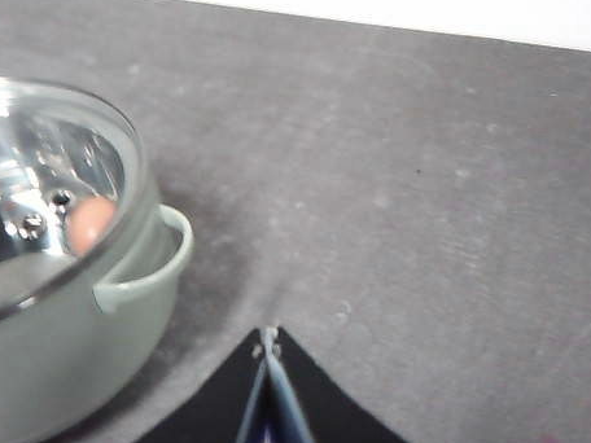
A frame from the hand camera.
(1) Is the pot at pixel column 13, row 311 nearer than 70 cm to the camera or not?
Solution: Yes
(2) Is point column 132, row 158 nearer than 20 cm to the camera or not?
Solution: No
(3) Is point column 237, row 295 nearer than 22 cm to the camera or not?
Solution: No
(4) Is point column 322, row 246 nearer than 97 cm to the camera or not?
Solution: Yes
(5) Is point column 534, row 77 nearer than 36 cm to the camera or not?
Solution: No
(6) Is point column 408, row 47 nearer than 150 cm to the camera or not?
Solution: Yes
